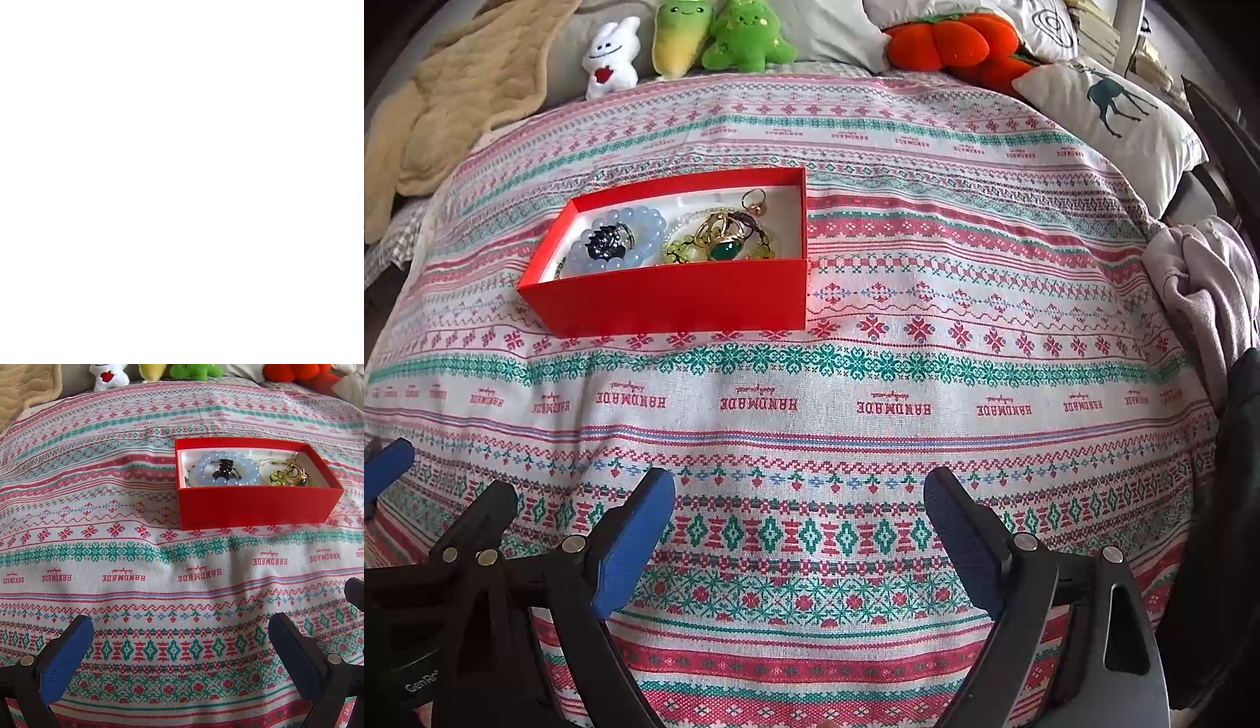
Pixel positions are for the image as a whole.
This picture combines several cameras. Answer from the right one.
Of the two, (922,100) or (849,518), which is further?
(922,100)

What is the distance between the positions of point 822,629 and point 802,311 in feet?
0.519

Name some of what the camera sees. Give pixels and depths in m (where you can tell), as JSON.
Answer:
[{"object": "patterned cloth", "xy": [867, 391], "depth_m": 0.179}, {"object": "small ring", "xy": [754, 200]}, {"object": "pale blue bead bracelet", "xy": [588, 259]}, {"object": "chain", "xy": [722, 225]}, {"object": "deer pillow", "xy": [1115, 117]}]

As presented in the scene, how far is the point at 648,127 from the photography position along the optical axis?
1.012 ft

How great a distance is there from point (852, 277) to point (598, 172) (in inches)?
11.21

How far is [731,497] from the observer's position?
0.502ft

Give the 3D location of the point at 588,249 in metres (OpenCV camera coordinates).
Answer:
(-0.132, -0.079, 0.173)

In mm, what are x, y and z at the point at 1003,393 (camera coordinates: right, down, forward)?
(121, 9, 181)

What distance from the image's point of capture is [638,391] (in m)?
0.173

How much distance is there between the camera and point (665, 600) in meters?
0.119

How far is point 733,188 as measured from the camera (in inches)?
7.99

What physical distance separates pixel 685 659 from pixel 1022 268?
33.7 cm

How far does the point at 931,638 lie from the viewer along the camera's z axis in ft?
0.377

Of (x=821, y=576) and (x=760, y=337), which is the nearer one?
(x=821, y=576)

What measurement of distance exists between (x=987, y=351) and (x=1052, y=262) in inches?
5.54

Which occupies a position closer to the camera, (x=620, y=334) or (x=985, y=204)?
(x=620, y=334)

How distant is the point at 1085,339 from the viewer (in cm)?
19.7

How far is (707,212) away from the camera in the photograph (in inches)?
7.88
